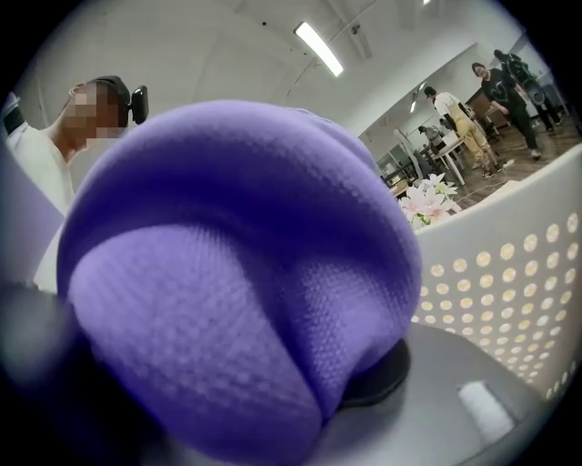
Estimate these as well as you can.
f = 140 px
- Work out how far the point at (372, 121) is from the camera's viewpoint. Round it. Use a full sentence.
- The camera is separated from the point at (372, 121) by 2.2m.
- Work out how far the point at (368, 115) is from the camera's viewpoint. Round it. Use a full sentence.
- The camera is separated from the point at (368, 115) by 2.2m.
- Work out how far the point at (357, 127) is from the camera's viewpoint. Round it. Use a full sentence.
- The camera is separated from the point at (357, 127) by 2.5m.
